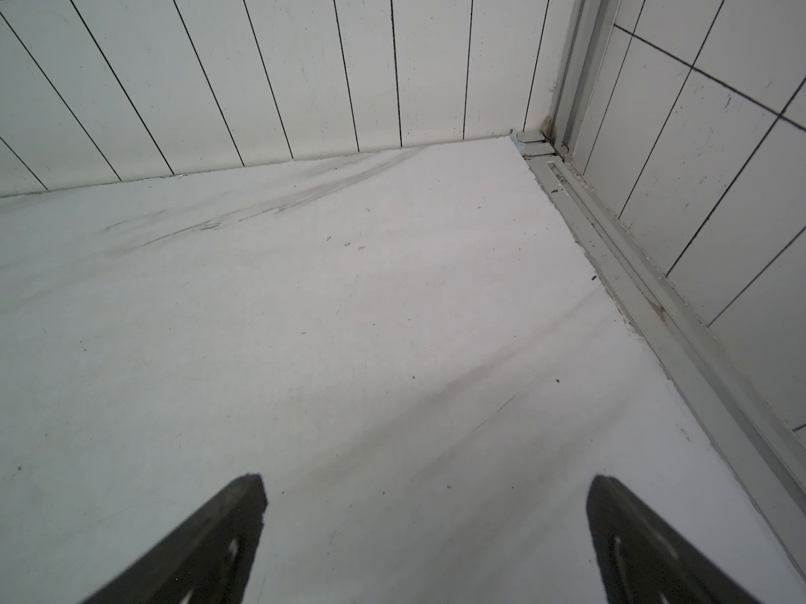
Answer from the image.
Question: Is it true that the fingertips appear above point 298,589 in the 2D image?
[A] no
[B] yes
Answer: [B]

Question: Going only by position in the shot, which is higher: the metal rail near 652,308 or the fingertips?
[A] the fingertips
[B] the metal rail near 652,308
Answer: [B]

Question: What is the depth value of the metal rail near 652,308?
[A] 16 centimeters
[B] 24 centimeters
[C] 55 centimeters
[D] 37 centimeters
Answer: [B]

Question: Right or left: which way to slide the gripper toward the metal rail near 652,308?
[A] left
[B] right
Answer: [B]

